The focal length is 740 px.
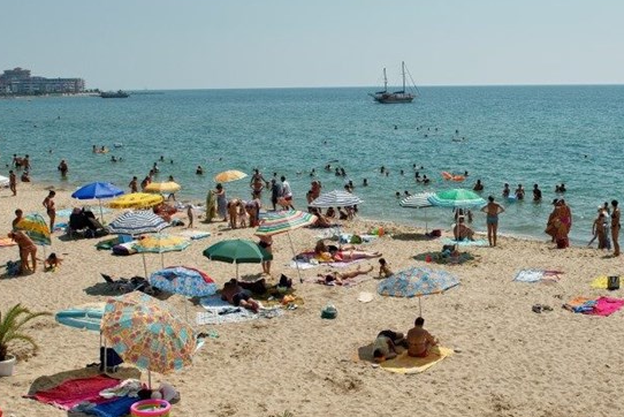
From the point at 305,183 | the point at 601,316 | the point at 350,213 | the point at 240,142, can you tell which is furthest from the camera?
the point at 240,142

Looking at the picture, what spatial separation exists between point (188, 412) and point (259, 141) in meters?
70.7

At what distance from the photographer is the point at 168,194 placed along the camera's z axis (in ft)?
133

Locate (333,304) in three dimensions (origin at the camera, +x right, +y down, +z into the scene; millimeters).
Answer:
(494, 2161, 16585)

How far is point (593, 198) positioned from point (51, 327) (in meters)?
30.3

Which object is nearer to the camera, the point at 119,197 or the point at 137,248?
the point at 137,248

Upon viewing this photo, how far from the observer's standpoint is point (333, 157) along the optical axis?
6038 centimetres

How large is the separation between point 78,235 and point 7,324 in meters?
12.8

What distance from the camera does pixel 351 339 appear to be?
14.3 m

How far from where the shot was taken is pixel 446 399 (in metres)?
11.3

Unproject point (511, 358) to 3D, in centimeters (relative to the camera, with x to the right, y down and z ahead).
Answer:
(358, 270, 1285)

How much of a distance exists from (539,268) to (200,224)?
1384cm

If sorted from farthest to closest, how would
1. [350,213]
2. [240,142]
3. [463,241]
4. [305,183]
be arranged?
[240,142], [305,183], [350,213], [463,241]

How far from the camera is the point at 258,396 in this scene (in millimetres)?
11555

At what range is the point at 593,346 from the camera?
13.3 metres

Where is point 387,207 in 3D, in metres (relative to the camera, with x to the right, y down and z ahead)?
(3.69, -0.02, 35.83)

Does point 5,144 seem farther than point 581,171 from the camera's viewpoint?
Yes

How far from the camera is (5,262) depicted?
21.5 meters

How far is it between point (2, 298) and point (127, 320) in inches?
305

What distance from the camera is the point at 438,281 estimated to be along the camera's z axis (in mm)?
13969

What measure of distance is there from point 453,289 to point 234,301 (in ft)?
17.1

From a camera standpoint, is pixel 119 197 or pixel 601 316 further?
pixel 119 197

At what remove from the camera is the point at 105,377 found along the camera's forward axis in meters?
12.2
